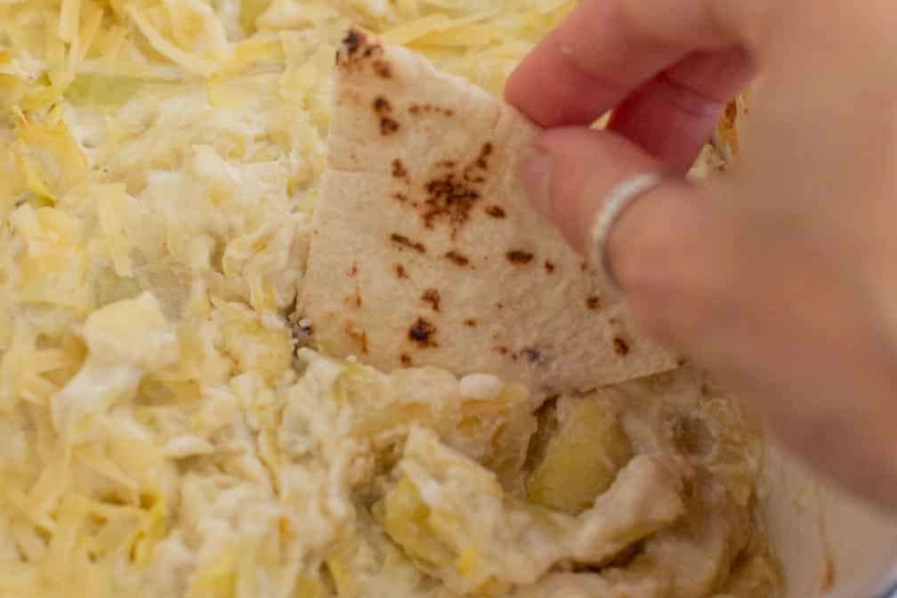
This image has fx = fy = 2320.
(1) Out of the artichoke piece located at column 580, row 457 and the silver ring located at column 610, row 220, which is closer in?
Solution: the silver ring
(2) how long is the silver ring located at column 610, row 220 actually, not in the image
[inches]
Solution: ~0.7 inches
